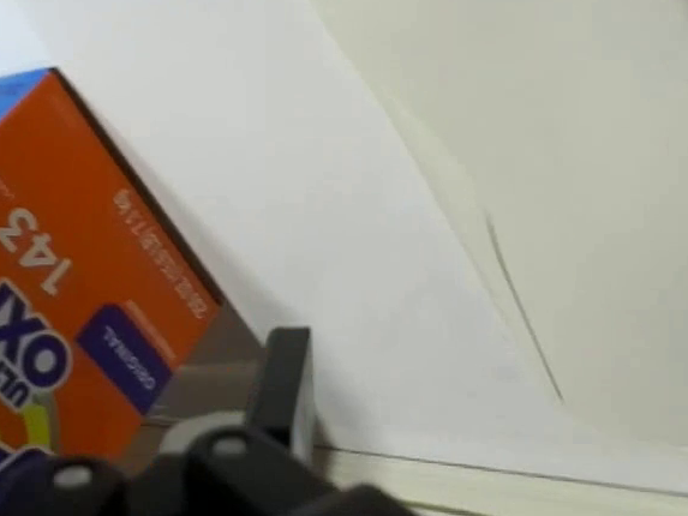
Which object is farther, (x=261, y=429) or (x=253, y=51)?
(x=253, y=51)

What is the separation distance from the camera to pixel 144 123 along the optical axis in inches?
16.41

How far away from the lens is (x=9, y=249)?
1.290 feet

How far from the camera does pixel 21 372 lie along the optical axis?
1.305 feet

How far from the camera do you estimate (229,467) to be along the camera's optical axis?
0.368ft

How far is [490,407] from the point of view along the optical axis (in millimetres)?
476

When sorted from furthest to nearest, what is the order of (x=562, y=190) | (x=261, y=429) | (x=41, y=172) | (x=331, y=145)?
(x=41, y=172) → (x=331, y=145) → (x=562, y=190) → (x=261, y=429)

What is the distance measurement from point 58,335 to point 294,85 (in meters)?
0.164

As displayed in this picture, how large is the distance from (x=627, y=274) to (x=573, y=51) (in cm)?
10.3

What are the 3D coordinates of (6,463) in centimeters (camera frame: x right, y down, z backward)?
(-14.6, 9.0, -39.2)

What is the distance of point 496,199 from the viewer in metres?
0.347

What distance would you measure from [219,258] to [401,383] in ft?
0.406

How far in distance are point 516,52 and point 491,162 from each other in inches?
2.06

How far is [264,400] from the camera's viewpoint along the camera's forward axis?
5.18 inches

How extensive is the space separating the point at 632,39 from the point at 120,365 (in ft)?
0.956

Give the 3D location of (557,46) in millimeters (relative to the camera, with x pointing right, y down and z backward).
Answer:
(70, -70, -285)

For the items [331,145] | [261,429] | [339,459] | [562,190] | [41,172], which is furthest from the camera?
[339,459]

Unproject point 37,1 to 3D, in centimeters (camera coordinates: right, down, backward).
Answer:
(-13.2, -11.1, -38.5)

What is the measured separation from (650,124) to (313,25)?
4.99 inches

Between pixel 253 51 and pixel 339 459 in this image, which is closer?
pixel 253 51

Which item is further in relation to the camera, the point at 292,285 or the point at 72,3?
the point at 292,285

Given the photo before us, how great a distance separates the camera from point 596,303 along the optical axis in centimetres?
36.6

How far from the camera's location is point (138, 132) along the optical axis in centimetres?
42.6
